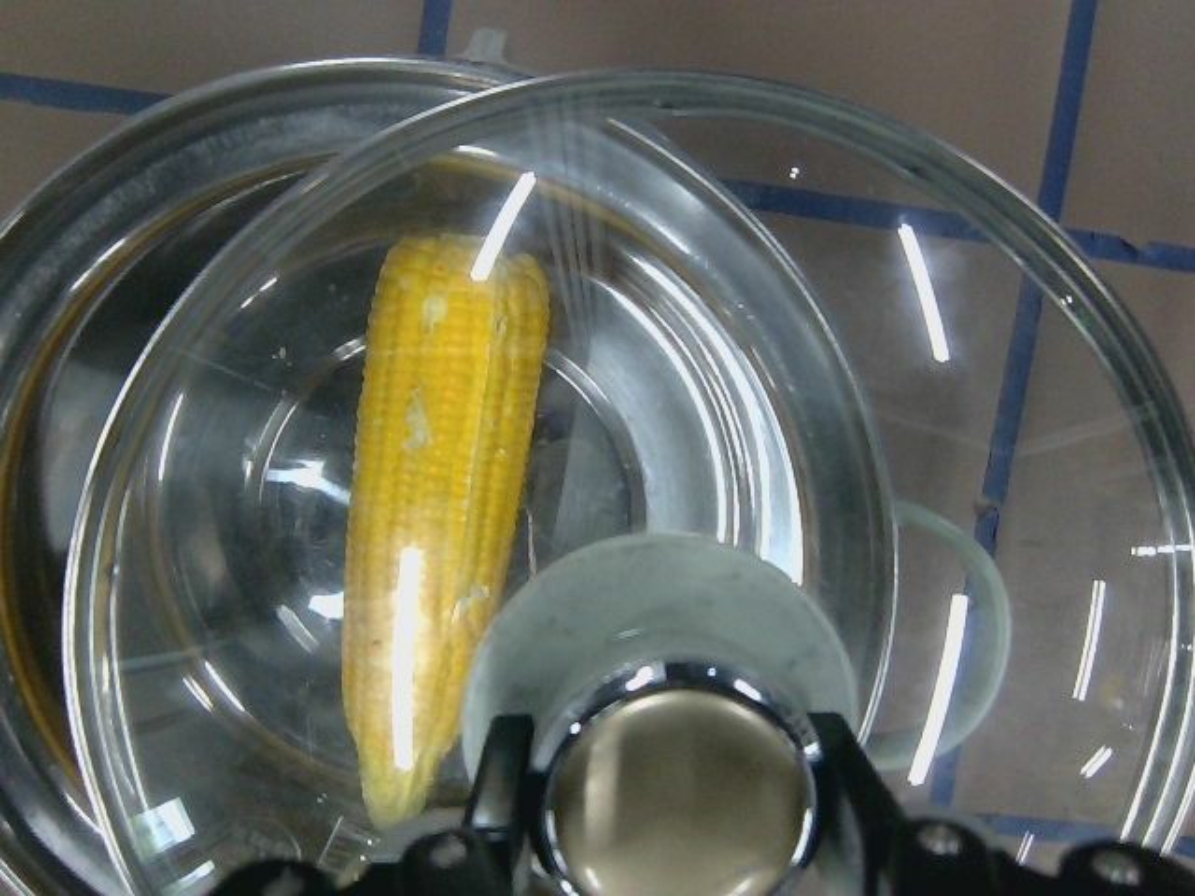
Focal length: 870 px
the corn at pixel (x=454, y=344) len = 17.7cm
